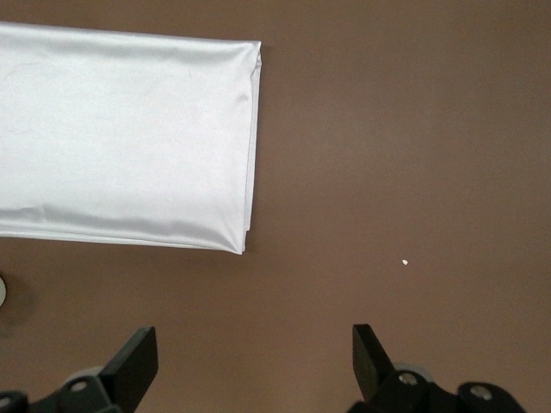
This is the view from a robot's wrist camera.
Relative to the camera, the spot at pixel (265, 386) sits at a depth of 62.1 cm.
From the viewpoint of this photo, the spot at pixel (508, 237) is 58.9 cm away.
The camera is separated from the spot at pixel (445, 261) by 59.4 cm.
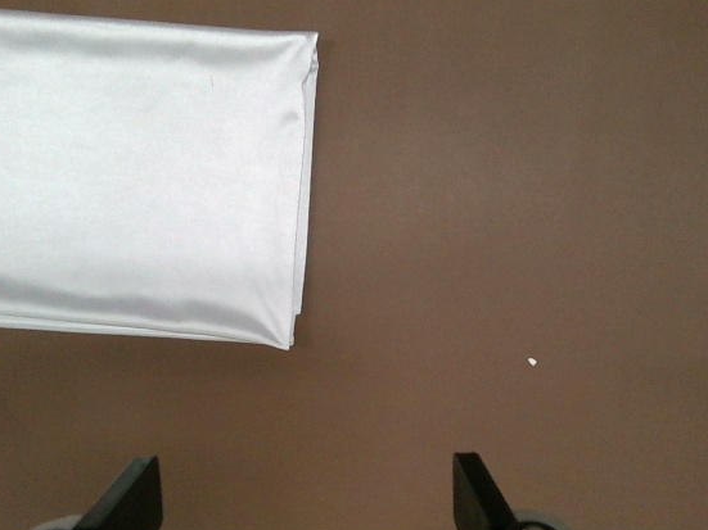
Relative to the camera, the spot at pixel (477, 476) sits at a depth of 12.9 cm.
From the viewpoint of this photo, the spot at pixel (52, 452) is 58.7 cm away.
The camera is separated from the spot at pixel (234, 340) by 58.1 cm.
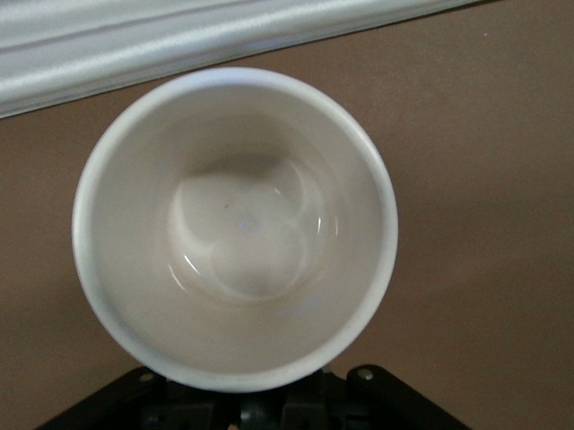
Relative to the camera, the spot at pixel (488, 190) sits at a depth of 20.8 cm.
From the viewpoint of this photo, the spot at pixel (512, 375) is 21.5 cm away.
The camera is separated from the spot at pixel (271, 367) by 10.3 cm.
